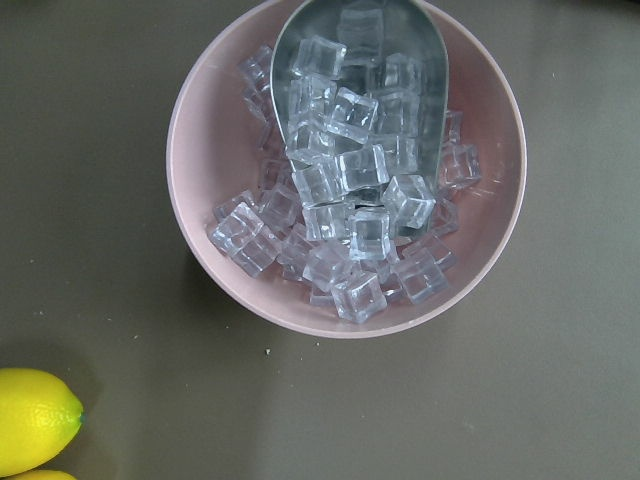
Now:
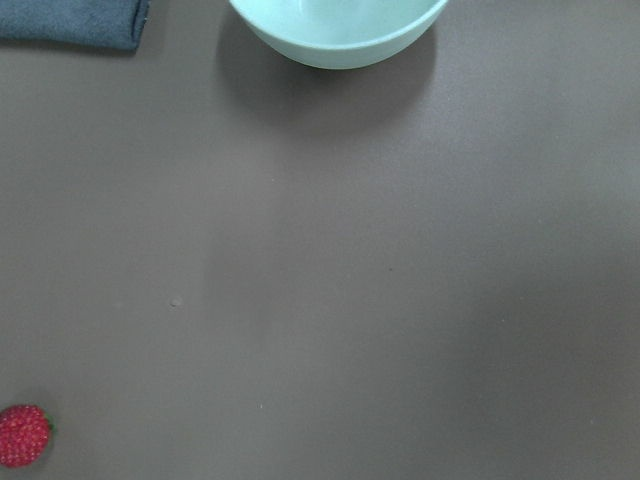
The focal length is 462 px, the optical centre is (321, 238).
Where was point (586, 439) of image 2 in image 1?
[137, 236]
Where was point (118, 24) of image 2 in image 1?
out of view
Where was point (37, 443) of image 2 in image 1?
out of view
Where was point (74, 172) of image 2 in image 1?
out of view
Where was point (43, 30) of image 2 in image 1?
out of view
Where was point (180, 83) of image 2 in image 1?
out of view
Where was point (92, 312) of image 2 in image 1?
out of view
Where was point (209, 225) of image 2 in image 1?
out of view
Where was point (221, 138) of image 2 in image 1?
out of view
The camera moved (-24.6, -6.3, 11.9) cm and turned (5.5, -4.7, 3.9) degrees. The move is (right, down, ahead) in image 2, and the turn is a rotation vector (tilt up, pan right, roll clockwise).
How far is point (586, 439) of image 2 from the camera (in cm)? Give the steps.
Same point in image 1: (137, 236)
Lens distortion: small
Corrected for the turn = (137, 236) rotated by (-5.5, 4.7, -3.9) degrees = (181, 291)
Shift in x = 181 − 586 = -405 px
Pixels from centre = 181 − 321 = -140 px
Depth = (focal length × move right − pixels from centre × move ahead) / shift = (462 × (-24.6) − (-140) × 11.9) / (-405) = (-11365.2 − (-1666)) / (-405) = -9699.2 / (-405) = 23.9 cm
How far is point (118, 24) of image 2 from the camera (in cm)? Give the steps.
Same point in image 1: out of view, so can't triangulate
Depth ≈ 28.7 cm
